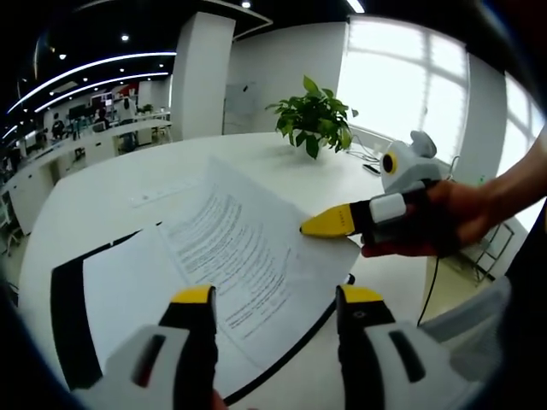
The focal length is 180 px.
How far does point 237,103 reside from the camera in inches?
117.08

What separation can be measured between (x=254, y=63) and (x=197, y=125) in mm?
1579

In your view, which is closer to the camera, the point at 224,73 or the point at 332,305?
the point at 332,305

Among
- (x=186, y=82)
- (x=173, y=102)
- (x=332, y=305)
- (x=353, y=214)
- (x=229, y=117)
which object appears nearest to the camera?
(x=353, y=214)

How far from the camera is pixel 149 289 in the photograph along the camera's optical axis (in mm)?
180

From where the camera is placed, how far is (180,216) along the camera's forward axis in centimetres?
32.2

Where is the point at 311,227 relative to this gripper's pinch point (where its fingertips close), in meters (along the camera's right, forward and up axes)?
(0.030, 0.049, 0.038)

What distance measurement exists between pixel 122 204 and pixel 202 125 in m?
2.601

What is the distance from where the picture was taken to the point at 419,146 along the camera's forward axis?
0.499 ft

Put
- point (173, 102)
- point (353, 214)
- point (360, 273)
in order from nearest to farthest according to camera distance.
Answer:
point (353, 214) < point (360, 273) < point (173, 102)

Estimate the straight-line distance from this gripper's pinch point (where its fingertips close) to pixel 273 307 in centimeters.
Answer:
10.4

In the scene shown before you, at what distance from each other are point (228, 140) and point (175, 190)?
642mm

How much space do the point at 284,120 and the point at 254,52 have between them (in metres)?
2.972

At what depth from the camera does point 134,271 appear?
196 millimetres

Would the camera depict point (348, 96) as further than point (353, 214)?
Yes

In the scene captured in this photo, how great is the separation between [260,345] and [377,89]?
252.8 cm

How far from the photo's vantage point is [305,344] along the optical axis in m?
0.163

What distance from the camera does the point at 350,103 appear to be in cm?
194.2

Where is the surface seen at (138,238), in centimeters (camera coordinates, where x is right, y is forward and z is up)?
(-24.7, 25.0, -6.0)

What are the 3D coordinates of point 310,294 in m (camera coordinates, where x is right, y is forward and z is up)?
(0.045, 0.209, -0.115)

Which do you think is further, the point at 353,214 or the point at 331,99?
the point at 331,99

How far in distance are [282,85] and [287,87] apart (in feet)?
0.351

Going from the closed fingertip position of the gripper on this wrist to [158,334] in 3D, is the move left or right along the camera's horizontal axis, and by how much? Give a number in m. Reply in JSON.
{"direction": "left", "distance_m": 0.049}

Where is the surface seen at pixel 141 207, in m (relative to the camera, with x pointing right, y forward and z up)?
(-0.315, 0.338, -0.005)

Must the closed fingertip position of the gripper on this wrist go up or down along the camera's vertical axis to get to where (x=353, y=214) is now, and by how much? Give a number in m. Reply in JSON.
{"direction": "up", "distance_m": 0.050}

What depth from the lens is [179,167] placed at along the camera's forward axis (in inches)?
21.84

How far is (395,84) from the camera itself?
145.7 cm
